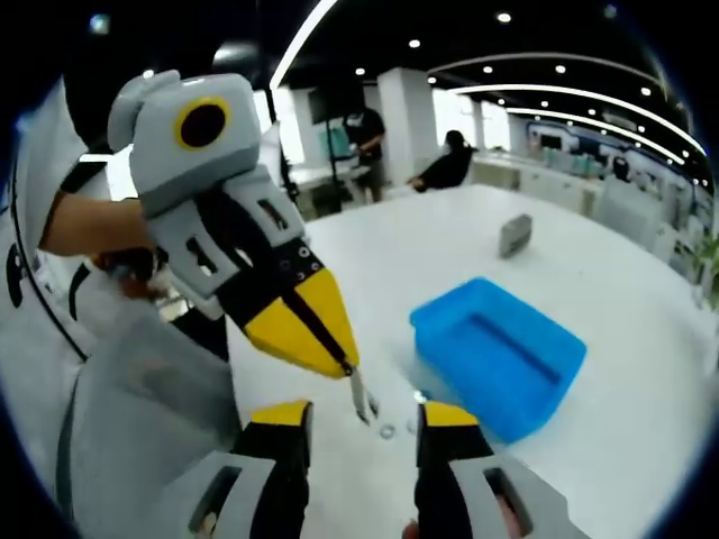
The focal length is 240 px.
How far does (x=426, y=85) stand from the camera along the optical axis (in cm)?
274.3

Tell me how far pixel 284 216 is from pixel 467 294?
23.6 centimetres

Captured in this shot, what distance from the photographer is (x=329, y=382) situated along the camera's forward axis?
244 mm

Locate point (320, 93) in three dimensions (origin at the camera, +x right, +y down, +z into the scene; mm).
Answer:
(-322, -1487, 1374)

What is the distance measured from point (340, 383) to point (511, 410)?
6.76 inches

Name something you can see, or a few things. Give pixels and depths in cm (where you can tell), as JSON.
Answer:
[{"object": "tweezers", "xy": [362, 395]}, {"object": "seated person", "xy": [449, 167], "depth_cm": 166.3}, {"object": "standing person", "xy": [365, 135], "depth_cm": 193.8}]

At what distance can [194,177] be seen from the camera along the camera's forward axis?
8.1 cm

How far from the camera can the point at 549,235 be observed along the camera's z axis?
0.477m

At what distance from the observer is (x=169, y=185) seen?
70 mm

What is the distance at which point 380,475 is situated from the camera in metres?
0.153

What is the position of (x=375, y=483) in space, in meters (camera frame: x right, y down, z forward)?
(0.011, 0.162, 0.147)

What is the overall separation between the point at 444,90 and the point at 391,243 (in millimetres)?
5050

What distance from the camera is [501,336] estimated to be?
25.3cm

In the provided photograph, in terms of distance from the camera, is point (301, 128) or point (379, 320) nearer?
point (379, 320)

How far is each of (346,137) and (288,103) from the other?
302.2 centimetres

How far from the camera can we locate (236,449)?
59 mm

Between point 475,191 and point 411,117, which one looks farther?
point 411,117

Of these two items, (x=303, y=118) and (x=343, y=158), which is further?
(x=303, y=118)
